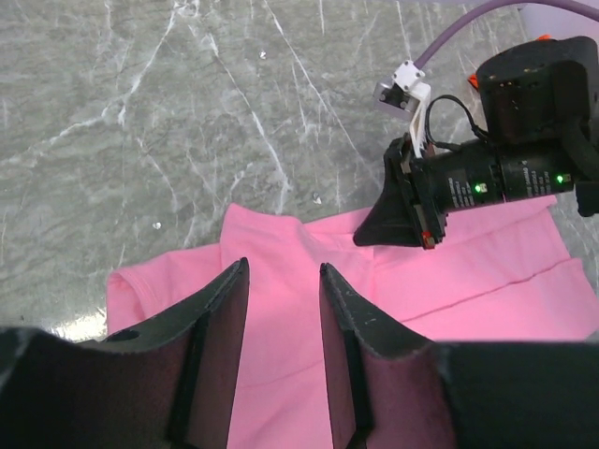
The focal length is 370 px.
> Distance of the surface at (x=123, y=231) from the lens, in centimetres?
Around 33.6 cm.
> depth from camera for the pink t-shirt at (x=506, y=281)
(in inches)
Around 19.8 in.
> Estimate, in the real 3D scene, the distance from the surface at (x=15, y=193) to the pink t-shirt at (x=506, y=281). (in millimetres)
Around 575 mm.
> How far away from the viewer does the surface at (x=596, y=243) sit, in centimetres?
Around 60.9 cm.
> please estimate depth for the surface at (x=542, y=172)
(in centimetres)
Around 28.3 cm.
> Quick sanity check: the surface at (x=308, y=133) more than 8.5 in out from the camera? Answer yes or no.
Yes.
